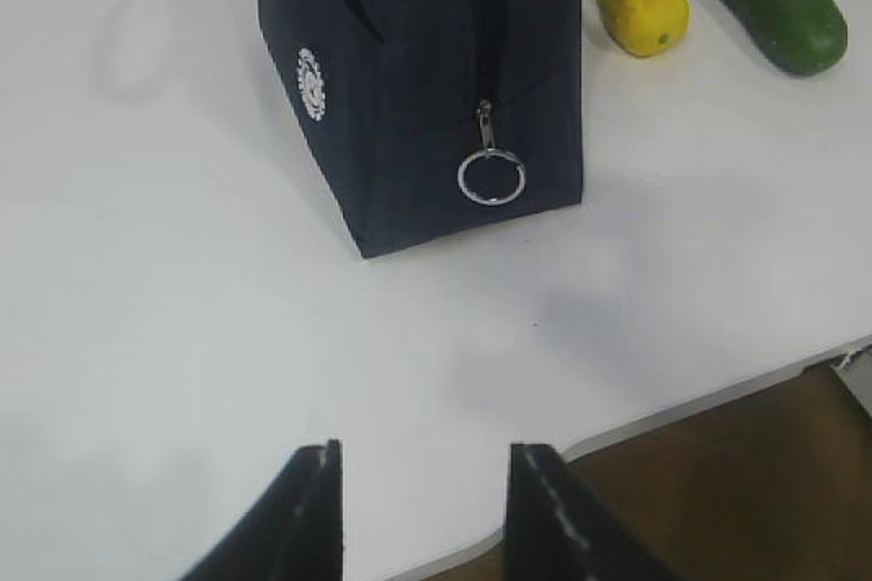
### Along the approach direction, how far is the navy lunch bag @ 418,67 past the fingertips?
about 0.28 metres

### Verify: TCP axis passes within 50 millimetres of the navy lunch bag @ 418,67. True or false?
true

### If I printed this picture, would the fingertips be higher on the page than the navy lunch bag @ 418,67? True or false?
false

